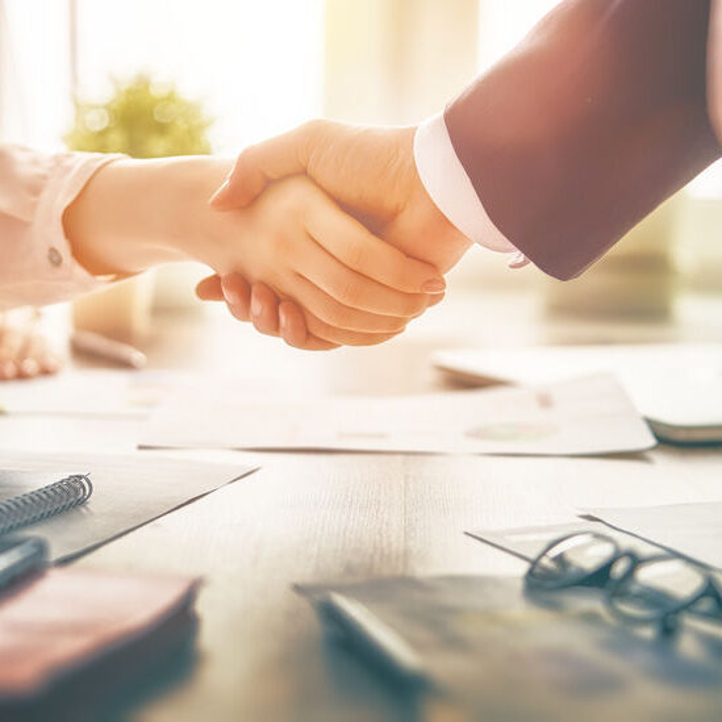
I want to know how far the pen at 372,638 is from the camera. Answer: Looks like 59.9 cm.
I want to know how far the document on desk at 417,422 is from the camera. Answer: Looks like 98.4 cm.
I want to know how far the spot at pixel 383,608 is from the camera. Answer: Looks like 63.6 cm.
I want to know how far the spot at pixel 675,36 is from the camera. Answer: Looks like 81.1 cm.
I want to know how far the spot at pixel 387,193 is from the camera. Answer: Looks like 92.8 cm.
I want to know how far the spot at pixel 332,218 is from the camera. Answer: Looks like 90.7 cm.
